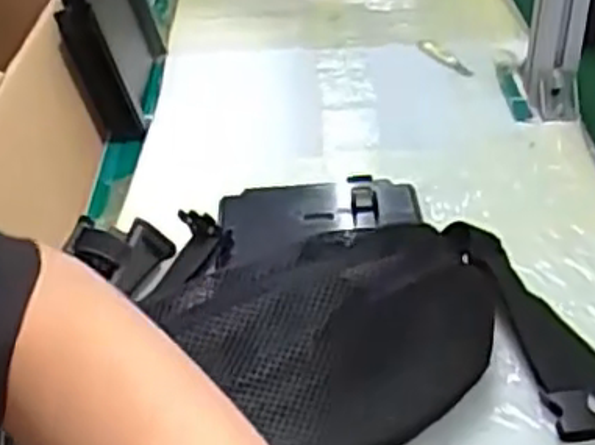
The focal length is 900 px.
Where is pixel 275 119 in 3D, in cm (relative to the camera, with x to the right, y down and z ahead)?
(-2.5, -11.8, 104.9)

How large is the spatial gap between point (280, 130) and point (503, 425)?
23.39 inches

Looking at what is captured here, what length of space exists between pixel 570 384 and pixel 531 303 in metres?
0.084

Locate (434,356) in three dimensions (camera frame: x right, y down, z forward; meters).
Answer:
(0.078, 0.076, 0.507)

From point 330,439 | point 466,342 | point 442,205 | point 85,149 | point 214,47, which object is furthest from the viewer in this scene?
point 214,47

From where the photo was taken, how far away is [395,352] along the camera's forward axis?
1.637ft

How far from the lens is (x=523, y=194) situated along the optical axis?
70.5 centimetres

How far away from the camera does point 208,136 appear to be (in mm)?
1066

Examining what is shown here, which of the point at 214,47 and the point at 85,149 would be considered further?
the point at 214,47

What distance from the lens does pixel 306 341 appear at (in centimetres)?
50.0

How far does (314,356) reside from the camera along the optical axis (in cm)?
49.6

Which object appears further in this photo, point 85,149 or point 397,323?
point 85,149

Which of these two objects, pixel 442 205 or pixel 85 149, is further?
pixel 85 149

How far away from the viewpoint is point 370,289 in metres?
0.522

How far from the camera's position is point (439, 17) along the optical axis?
1021 millimetres

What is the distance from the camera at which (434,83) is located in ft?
2.906

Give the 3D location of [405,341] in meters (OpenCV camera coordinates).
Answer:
(0.061, 0.067, 0.504)

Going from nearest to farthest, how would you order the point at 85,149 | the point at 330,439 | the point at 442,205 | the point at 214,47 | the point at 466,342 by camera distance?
the point at 330,439
the point at 466,342
the point at 442,205
the point at 85,149
the point at 214,47

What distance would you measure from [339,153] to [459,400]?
1.103ft

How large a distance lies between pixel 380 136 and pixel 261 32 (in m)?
0.261

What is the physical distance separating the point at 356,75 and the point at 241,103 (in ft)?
0.612

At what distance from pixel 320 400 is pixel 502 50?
560 mm

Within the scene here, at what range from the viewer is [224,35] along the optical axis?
1.019 metres
